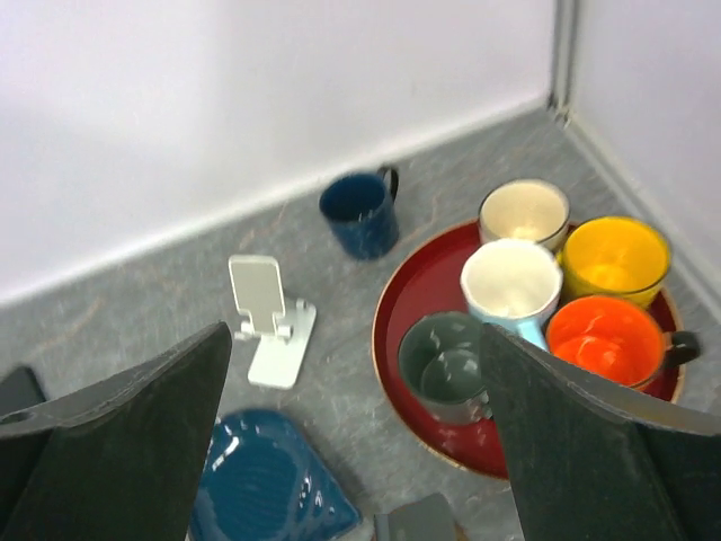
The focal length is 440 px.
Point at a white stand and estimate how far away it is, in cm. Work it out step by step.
Location: (278, 320)
Opposite edges: (241, 324), (314, 318)
Size in pixels = √((314 - 241)² + (324 - 318)²) = 73 px
Actual size ≈ 9.0 cm
Depth = focal length · actual size / size in pixels = 440 · 9.0 / 73 = 54.2 cm
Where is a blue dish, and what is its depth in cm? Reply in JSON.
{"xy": [266, 489], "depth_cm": 45.2}
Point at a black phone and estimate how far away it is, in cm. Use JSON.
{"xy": [20, 389], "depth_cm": 63.9}
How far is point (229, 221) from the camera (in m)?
0.716
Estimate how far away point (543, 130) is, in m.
0.627
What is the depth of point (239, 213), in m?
0.720
